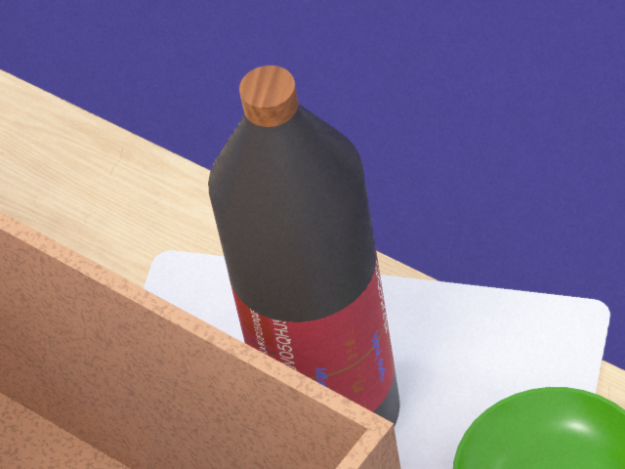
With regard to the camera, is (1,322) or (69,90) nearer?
(1,322)

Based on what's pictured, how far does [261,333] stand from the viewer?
1407 millimetres

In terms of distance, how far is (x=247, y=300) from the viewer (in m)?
1.388

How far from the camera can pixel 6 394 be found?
1561 mm

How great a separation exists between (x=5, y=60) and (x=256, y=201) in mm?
1390

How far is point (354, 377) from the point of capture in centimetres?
144.0

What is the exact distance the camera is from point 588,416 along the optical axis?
149.0cm

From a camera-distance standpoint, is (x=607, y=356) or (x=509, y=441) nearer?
(x=509, y=441)

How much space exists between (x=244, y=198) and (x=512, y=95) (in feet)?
4.114

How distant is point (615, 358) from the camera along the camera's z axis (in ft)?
7.619

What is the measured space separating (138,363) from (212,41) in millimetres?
1287

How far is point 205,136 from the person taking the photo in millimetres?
2557

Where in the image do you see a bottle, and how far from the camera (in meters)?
(303, 244), 1.327 meters

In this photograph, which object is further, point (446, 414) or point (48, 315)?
point (446, 414)

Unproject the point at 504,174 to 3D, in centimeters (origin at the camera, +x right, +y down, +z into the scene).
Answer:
(19.8, -6.2, 247.8)

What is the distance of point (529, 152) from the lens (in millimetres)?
2491

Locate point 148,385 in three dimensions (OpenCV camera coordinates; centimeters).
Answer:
(-9.5, 8.8, 139.9)

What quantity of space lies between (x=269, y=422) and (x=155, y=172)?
1.256ft
